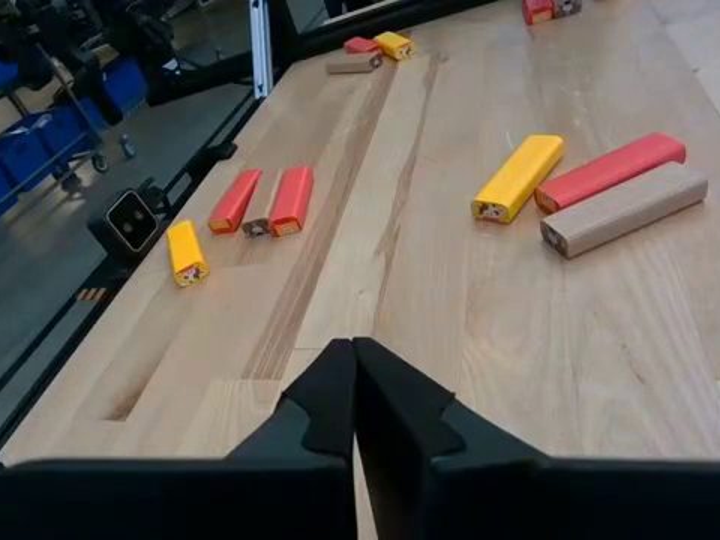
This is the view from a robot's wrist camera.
[request] Which way would you flick the yellow block at x=497, y=203, left or right from the camera's view, to shrink its gap to the red block at x=657, y=149?
[reply] Right.
[request] If a divider is placed between the red block at x=657, y=149 and the yellow block at x=497, y=203, on which side of it in the image does the yellow block at x=497, y=203 end up, right or left?
[reply] Left.
